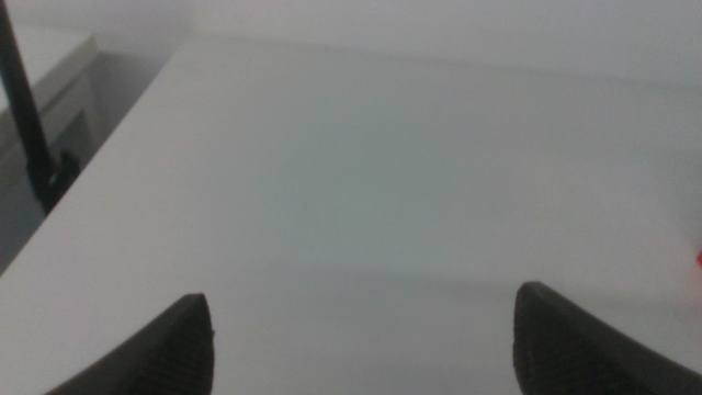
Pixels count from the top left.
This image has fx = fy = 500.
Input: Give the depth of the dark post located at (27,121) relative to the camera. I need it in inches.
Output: 15.8 in
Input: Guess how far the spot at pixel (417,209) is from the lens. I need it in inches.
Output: 15.3 in
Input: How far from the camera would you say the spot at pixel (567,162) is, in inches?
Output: 18.2 in
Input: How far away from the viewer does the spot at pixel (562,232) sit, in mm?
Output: 381 mm
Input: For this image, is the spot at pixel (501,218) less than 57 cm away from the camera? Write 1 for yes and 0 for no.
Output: 1
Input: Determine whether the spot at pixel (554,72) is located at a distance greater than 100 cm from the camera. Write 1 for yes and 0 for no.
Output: 0
